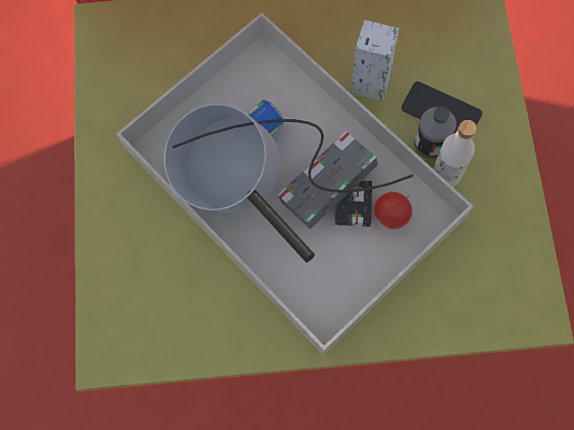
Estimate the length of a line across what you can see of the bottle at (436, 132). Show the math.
Real span ≈ 5.9 cm
Edge pixels: (420, 122), (445, 139)
Span in the image = √((445 − 420)² + (139 − 122)²) = 30 px
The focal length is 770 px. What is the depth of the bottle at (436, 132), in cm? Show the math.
Depth = focal length × real span / span in the image = 770 × 5.9 / 30 = 151.4 cm
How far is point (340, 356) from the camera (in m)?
1.481
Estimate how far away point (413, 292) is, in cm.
151.4
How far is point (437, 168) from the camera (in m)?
1.531
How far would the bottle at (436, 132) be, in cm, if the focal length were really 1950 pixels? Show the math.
Depth = focal length × real span / span in the image = 1950 × 5.9 / 30 = 383.5 cm
